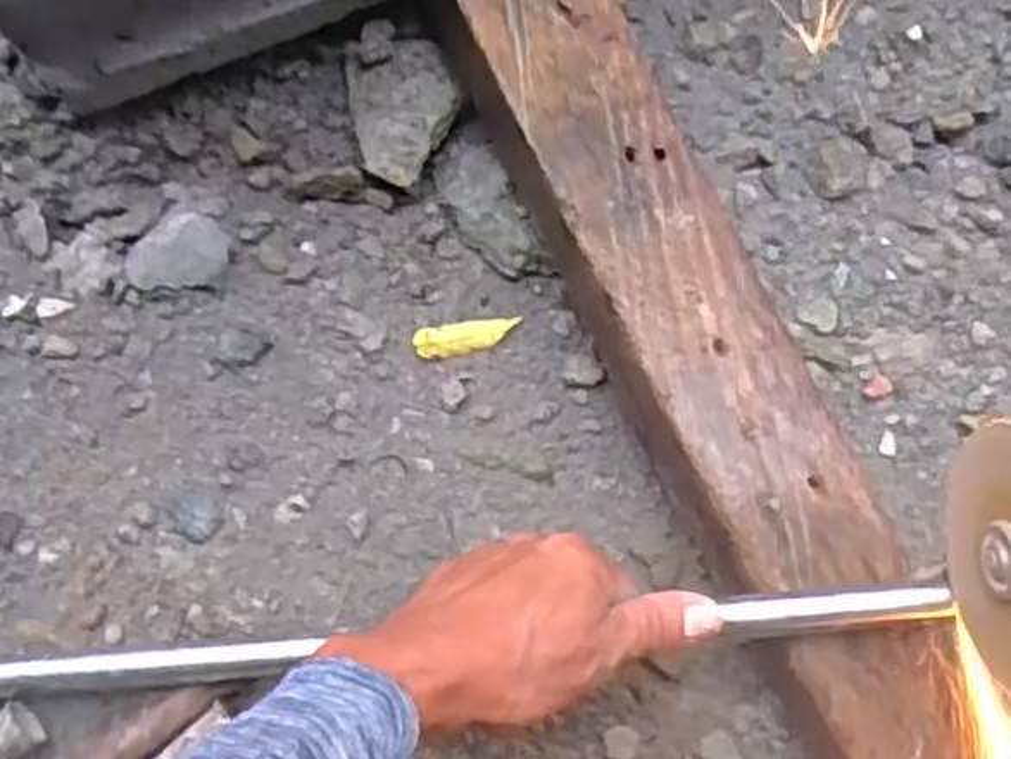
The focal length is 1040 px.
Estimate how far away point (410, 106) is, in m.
0.555
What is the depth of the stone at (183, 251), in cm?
53.8
